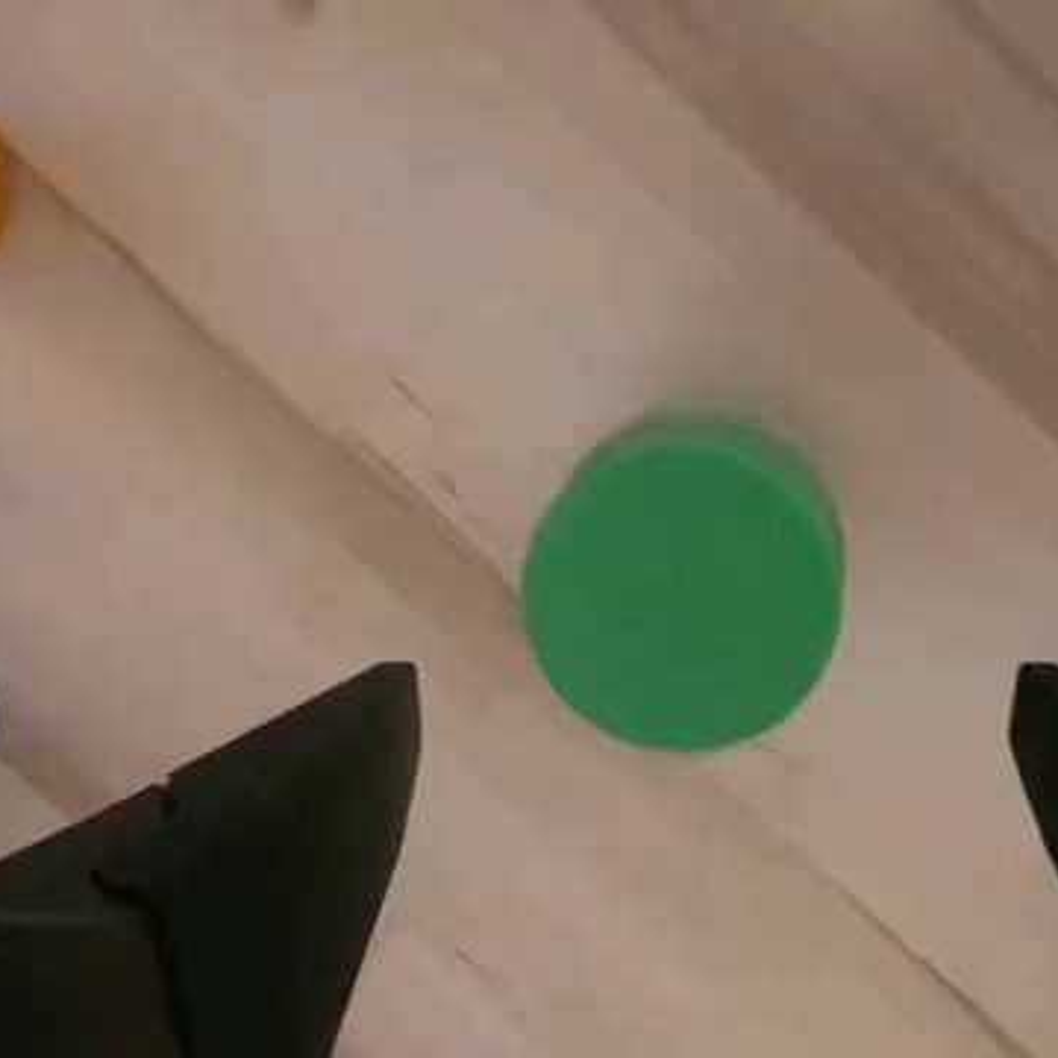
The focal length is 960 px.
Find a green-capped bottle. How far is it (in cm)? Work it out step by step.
Location: (683, 583)
Opposite edges: (521, 581), (841, 581)
Apparent size = 841 - 521 = 320 px
Physical size: about 4.4 cm
Depth = focal length * physical size / apparent size = 960 * 4.4 / 320 = 13.2 cm
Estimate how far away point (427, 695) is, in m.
0.243
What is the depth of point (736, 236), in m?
0.212
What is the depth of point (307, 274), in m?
0.229
